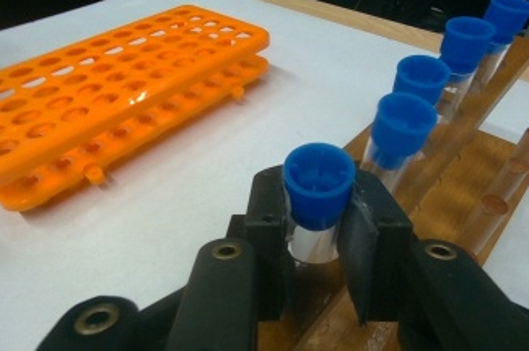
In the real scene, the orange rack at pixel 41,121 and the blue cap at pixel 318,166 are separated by 21.5 cm, point to point.
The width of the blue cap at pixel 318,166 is 1.5 cm.
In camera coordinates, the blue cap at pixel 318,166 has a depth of 8.9 cm.
